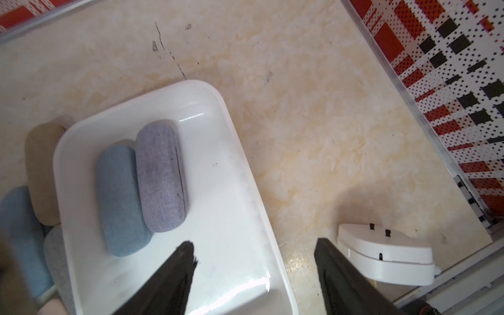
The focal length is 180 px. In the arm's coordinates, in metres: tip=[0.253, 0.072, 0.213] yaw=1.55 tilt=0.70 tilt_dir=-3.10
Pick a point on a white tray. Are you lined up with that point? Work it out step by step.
White tray: at (240, 281)
Going straight down, the gripper lands at: (260, 218)
Gap right in the image ≈ -0.031 m
Gap up in the image ≈ -0.087 m
Image right, in the arm's axes = (cos(yaw), sin(yaw)) = (cos(1.55), sin(1.55)) = (0.021, 1.000)
Image up, in the arm's axes = (-sin(yaw), cos(yaw)) = (-1.000, 0.021)
Move = gap right · image right + gap up · image up = -0.031 · (0.021, 1.000) + (-0.087) · (-1.000, 0.021) = (0.086, -0.033) m
Target = tip + move = (0.253, 0.072) + (0.086, -0.033) = (0.339, 0.039) m
Distance to move = √(0.086² + (-0.033)²) = 0.092 m
Lined up (within 0.02 m)? 0.092 ≥ 0.02, so no
